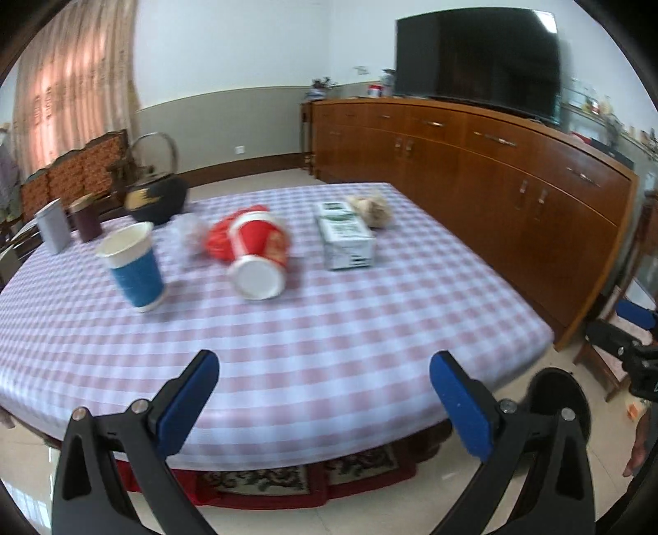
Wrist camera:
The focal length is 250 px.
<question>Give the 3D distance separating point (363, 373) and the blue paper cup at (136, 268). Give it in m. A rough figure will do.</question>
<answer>roughly 0.23 m</answer>
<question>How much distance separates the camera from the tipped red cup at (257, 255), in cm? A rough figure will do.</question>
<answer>roughly 23 cm</answer>
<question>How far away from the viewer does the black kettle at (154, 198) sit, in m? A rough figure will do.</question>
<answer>roughly 0.38 m</answer>
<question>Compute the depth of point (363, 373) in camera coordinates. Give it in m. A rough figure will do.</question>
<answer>roughly 0.18 m</answer>
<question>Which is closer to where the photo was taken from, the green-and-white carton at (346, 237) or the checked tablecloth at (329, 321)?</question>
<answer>the checked tablecloth</answer>
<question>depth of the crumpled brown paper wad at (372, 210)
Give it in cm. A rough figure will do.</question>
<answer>roughly 35 cm</answer>
